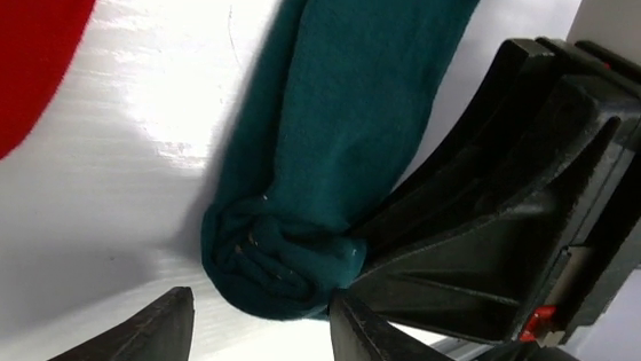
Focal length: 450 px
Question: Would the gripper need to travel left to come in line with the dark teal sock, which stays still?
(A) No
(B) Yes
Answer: A

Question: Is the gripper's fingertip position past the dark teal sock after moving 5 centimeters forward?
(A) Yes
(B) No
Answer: B

